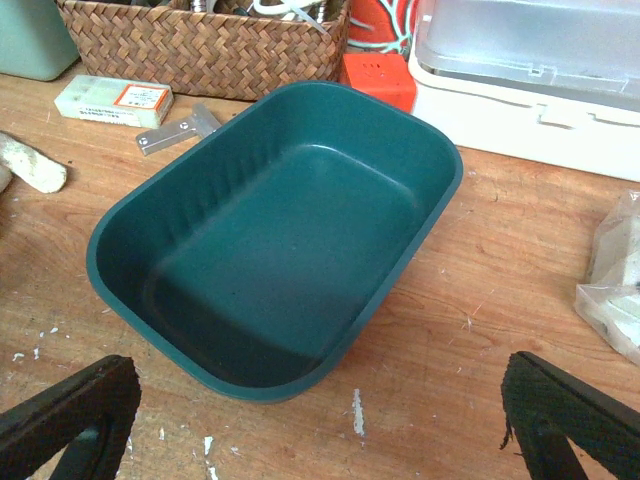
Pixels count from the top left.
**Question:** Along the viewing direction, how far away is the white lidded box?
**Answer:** 11.9 in

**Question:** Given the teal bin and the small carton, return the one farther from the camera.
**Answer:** The small carton

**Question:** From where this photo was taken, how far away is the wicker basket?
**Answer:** 13.8 in

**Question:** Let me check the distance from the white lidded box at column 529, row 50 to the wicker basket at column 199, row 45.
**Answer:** 11.0 in

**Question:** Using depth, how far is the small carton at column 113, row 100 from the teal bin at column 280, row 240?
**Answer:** 8.7 in

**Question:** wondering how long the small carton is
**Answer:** 4.0 in

